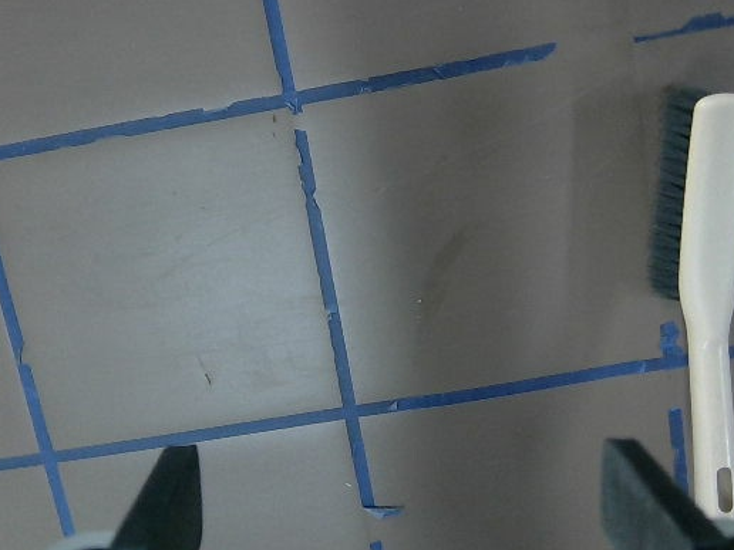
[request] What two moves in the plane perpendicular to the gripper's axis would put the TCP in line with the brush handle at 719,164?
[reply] The gripper should go 21.6 centimetres to the right and 6.6 centimetres up.
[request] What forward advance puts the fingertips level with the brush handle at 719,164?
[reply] Still 25.8 centimetres.
